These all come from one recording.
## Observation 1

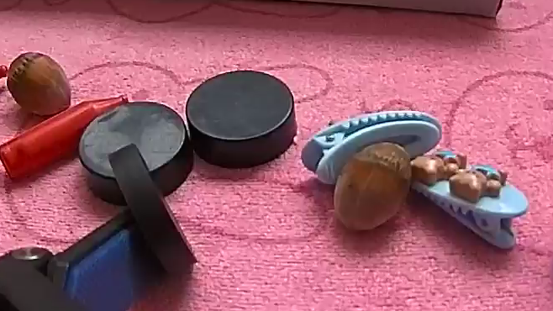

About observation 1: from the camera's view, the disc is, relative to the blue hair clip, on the left.
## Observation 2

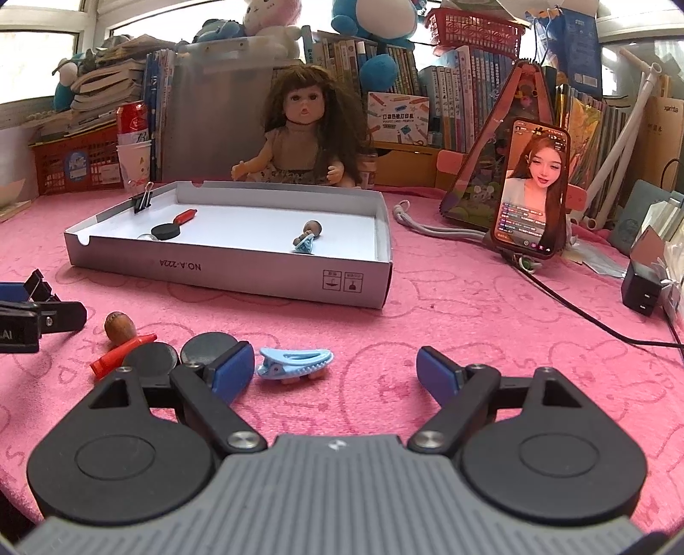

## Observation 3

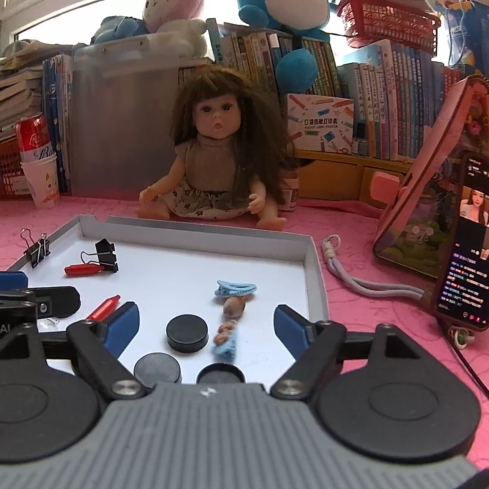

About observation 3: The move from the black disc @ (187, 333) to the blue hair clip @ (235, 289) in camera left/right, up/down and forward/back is 4.1 centimeters to the right, 2.8 centimeters up and 4.3 centimeters forward.
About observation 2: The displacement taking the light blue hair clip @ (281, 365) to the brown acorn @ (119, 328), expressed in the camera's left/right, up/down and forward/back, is 10.3 centimeters to the left, 1.1 centimeters up and 1.0 centimeters forward.
